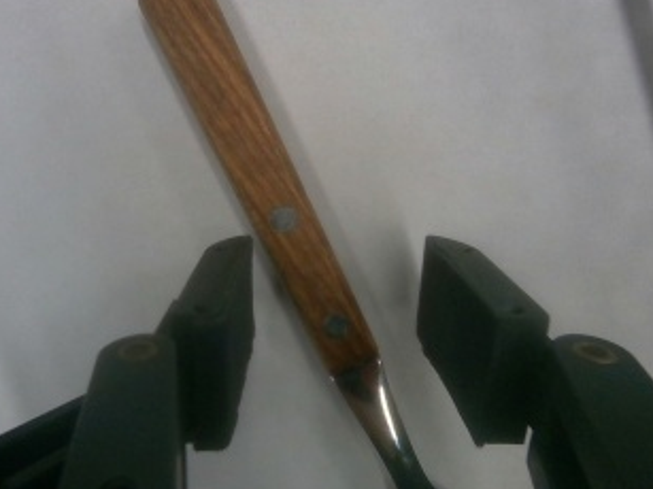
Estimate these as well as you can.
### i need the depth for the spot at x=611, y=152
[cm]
Approx. 12.0 centimetres

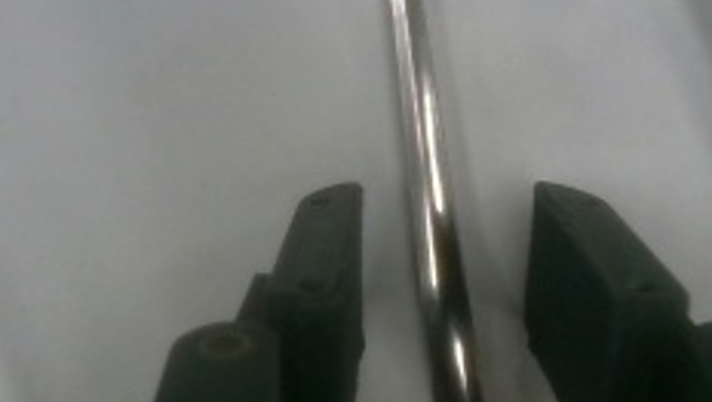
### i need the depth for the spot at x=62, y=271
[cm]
Approx. 12.1 centimetres

